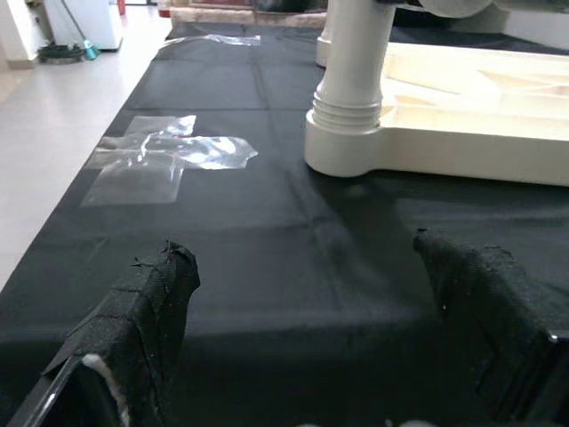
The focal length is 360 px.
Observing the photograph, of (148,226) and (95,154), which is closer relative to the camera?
(148,226)

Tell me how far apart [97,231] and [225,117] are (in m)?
0.16

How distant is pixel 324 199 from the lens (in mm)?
211

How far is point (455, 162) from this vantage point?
0.794 ft

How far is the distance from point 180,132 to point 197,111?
0.05 m

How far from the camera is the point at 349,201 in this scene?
21.2 cm

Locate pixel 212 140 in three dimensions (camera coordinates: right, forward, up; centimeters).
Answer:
(-5.8, 26.8, 5.5)

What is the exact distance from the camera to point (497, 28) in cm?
88.9

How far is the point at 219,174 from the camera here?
0.23 meters

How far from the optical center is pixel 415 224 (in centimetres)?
20.3

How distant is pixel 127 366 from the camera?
6.4cm

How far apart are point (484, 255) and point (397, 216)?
0.423 ft

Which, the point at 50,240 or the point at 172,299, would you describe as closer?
the point at 172,299

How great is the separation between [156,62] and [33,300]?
39.3 cm

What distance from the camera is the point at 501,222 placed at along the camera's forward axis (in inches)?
8.28

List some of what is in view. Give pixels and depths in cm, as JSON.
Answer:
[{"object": "leg socket", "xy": [350, 116], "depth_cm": 21.9}]

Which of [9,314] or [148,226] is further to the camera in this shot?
[148,226]

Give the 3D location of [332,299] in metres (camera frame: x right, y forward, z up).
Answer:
(0.018, 0.151, -0.036)
